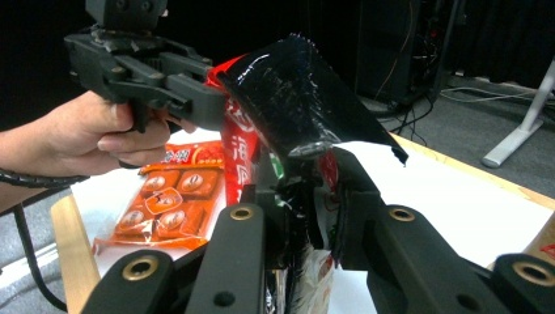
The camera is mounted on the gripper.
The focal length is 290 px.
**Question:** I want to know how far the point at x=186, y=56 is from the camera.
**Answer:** 0.223 meters.

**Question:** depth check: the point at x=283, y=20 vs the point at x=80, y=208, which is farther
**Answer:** The point at x=283, y=20.

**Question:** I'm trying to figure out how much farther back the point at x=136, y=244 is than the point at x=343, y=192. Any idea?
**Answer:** 0.318 meters.

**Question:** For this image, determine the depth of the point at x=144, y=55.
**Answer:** 0.212 meters.

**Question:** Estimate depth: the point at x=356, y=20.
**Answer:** 1.389 meters.

